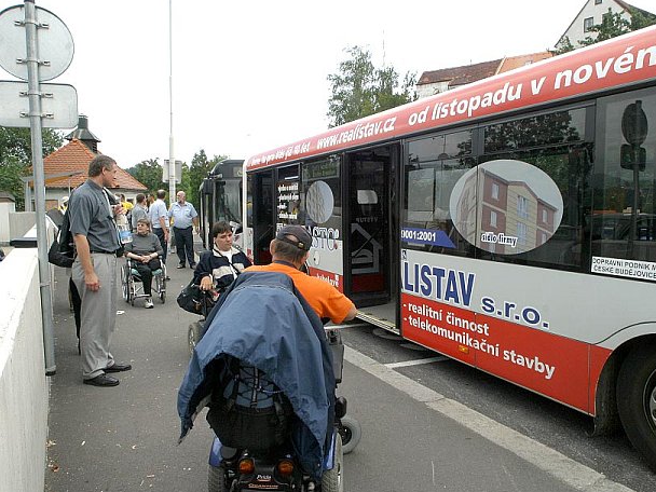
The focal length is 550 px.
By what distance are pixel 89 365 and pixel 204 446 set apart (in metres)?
1.91

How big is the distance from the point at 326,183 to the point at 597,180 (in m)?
4.47

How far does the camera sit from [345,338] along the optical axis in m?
6.96

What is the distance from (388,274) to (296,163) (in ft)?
7.68

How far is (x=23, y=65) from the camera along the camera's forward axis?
16.8 feet

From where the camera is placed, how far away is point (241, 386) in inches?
91.7

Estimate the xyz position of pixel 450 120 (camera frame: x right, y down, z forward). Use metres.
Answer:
(1.14, -1.17, 5.05)

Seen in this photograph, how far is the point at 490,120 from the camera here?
4572 millimetres

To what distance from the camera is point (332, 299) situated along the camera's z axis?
2.96m

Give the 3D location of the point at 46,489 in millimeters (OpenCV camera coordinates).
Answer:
(-1683, 1459, 3391)

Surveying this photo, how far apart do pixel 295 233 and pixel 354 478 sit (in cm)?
162

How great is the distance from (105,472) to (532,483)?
266cm

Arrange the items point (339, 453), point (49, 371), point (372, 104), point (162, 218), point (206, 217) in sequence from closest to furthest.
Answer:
point (339, 453), point (49, 371), point (162, 218), point (206, 217), point (372, 104)

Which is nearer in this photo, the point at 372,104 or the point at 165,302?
the point at 165,302

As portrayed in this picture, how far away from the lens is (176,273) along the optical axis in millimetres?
12905

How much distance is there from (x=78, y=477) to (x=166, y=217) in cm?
994

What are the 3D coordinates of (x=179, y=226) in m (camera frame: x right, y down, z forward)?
(-3.37, -0.46, 12.70)

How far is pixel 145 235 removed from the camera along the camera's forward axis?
9.28m

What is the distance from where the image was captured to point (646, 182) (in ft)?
11.0

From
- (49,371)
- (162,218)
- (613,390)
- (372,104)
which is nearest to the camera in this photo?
(613,390)

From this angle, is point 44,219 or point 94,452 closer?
point 94,452

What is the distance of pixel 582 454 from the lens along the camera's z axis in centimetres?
366
